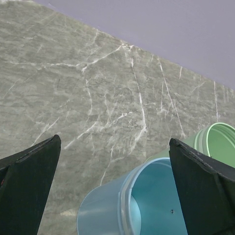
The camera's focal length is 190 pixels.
[request] In this picture, how far from the camera is the surface at (215, 172)?
[reply] ~8.1cm
[request] When you look at this photo, can you tell me which of the two, the surface at (120, 148) or the surface at (224, 206), is positioned farther away from the camera that took it?
[reply] the surface at (120, 148)
[request] The surface at (231, 178) and the surface at (120, 148): distance?
[reply] ~29.5cm
[request] Where along the depth axis is the surface at (231, 178), counting from the camera?
[reply] ~7.2cm
[request] Which is nearer to the camera, would you say: the surface at (23, 96) or the surface at (117, 209)?
[reply] the surface at (117, 209)
